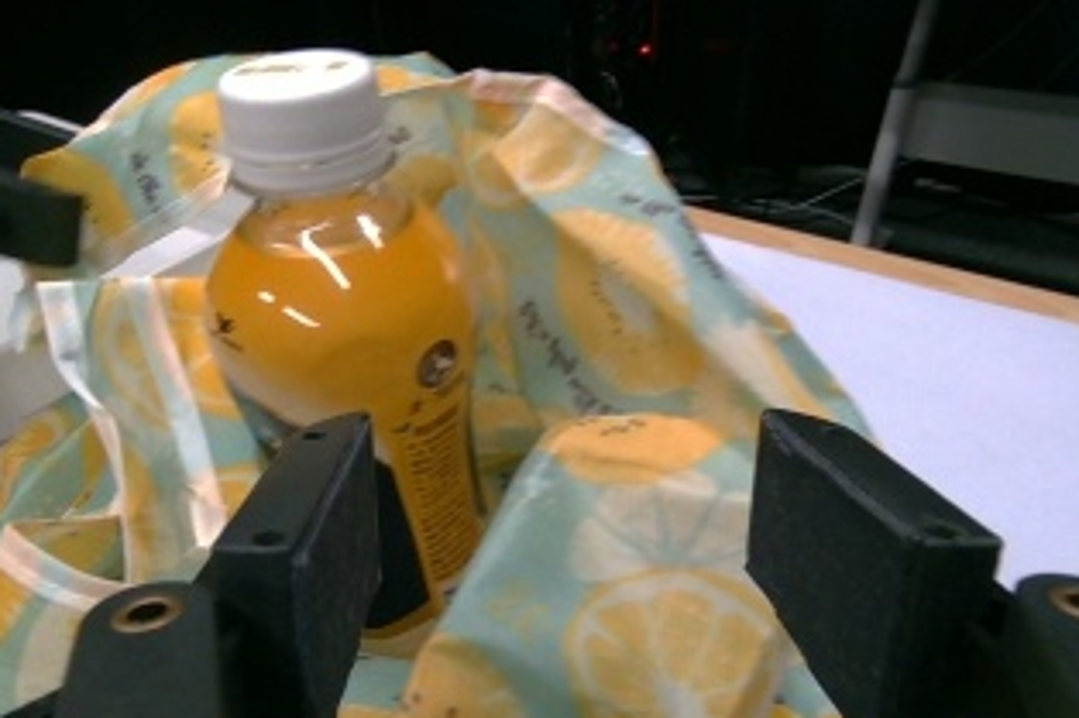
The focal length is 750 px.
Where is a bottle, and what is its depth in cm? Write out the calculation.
Location: (338, 310)
Endpoints: (238, 398), (466, 293)
Apparent size = sqrt((466 - 238)^2 + (398 - 293)^2) = 251 px
Actual size ≈ 5.2 cm
Depth = focal length * actual size / apparent size = 750 * 5.2 / 251 = 15.5 cm
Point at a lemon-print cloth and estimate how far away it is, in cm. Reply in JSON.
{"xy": [606, 695], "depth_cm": 13.9}
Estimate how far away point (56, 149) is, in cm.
23.7
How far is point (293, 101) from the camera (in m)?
0.128
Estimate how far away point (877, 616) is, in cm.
7.3
